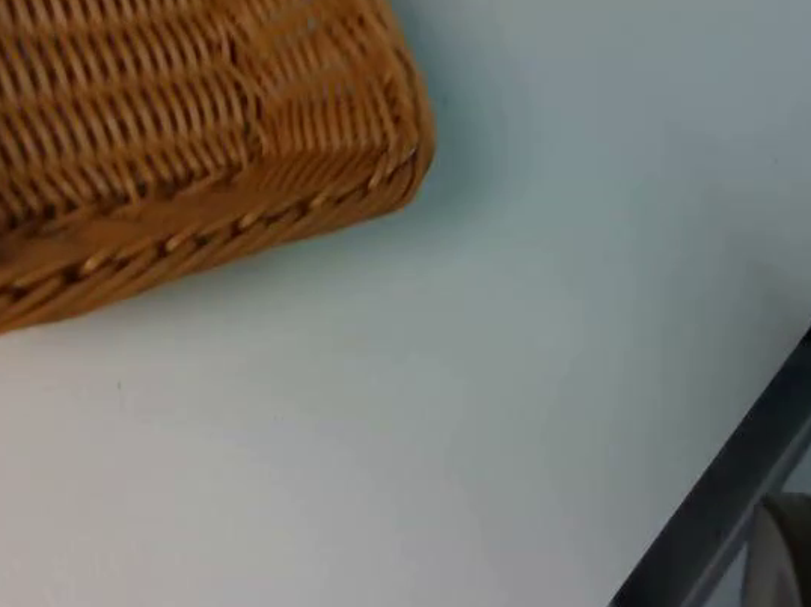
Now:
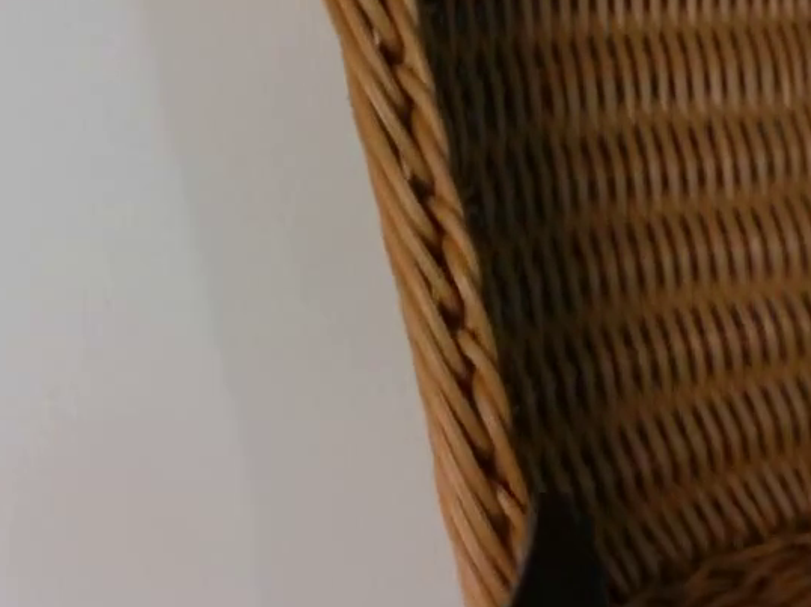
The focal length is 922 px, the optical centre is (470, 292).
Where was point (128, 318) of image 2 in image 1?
out of view
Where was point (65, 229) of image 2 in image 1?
out of view
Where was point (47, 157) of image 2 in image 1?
out of view
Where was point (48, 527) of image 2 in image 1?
out of view
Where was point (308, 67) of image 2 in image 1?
out of view
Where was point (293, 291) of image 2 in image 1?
out of view
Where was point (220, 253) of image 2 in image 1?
out of view
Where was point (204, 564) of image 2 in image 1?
out of view
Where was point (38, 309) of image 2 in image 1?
out of view
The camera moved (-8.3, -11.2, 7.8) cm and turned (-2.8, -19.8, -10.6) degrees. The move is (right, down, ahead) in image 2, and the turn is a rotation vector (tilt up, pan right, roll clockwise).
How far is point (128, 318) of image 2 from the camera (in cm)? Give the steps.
Same point in image 1: out of view, so can't triangulate
Estimated depth ≈ 20.6 cm
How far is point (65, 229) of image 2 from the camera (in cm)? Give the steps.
Same point in image 1: out of view, so can't triangulate
Estimated depth ≈ 20.4 cm
